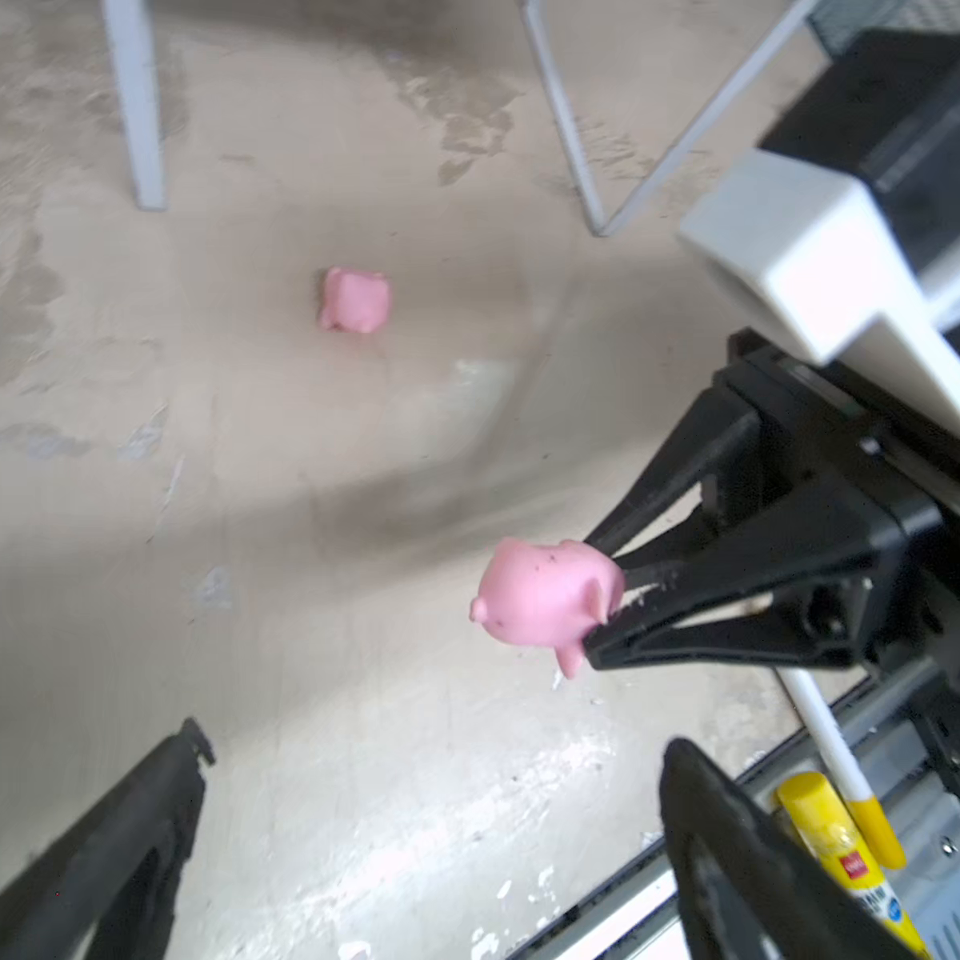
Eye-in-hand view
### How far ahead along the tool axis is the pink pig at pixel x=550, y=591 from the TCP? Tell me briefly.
The axial distance from the jaws to the pink pig at pixel x=550, y=591 is 6.2 cm.

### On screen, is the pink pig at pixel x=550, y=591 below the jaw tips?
Nope.

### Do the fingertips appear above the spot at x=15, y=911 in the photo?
Yep.

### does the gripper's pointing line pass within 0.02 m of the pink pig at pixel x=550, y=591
Nope

